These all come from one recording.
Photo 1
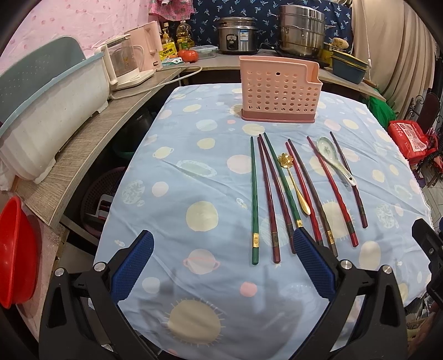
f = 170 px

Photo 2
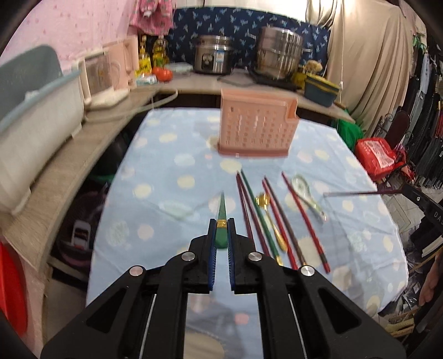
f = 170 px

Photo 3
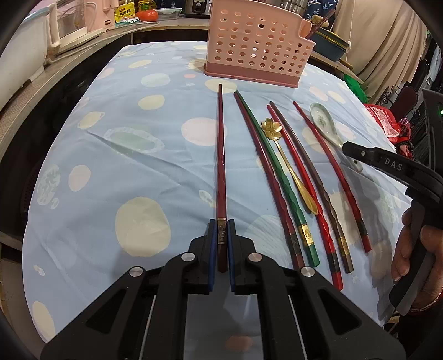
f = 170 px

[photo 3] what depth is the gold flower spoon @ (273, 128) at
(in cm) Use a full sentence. In camera coordinates, the gold flower spoon @ (273, 128) has a depth of 18.4 centimetres.
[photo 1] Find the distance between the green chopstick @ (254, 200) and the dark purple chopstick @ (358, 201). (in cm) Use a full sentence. In the real scene, the green chopstick @ (254, 200) and the dark purple chopstick @ (358, 201) are separated by 18.3 centimetres, point to point.
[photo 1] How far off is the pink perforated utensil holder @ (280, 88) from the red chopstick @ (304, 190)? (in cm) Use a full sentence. Measured in 3D, the distance from the red chopstick @ (304, 190) to the pink perforated utensil holder @ (280, 88) is 21.7 centimetres.
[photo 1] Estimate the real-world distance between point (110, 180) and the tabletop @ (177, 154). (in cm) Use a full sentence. The Euclidean distance from point (110, 180) to the tabletop @ (177, 154) measures 44.6 centimetres.
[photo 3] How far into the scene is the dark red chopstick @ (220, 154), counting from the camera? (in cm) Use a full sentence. The z-distance from the camera to the dark red chopstick @ (220, 154) is 15.8 centimetres.
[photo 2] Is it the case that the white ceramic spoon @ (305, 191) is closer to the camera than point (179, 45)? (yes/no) yes
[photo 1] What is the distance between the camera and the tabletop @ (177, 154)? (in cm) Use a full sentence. The tabletop @ (177, 154) has a depth from the camera of 31.4 centimetres.
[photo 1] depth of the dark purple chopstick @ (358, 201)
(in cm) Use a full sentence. The estimated depth of the dark purple chopstick @ (358, 201) from the camera is 21.4 centimetres.
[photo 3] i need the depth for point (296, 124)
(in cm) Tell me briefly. Point (296, 124) has a depth from the camera of 20.7 centimetres.
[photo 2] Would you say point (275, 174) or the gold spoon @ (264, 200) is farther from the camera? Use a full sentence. Of point (275, 174) and the gold spoon @ (264, 200), the more remote from the camera is point (275, 174).
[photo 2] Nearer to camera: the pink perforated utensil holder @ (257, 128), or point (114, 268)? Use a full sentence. When the pink perforated utensil holder @ (257, 128) and point (114, 268) are compared by distance to the camera, the closer is point (114, 268).
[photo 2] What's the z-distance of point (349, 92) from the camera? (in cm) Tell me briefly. The distance between the lens and point (349, 92) is 92.7 centimetres.
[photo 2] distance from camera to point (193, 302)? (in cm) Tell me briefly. Point (193, 302) sits 18.3 centimetres from the camera.
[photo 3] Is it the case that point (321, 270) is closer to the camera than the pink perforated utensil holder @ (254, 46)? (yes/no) yes
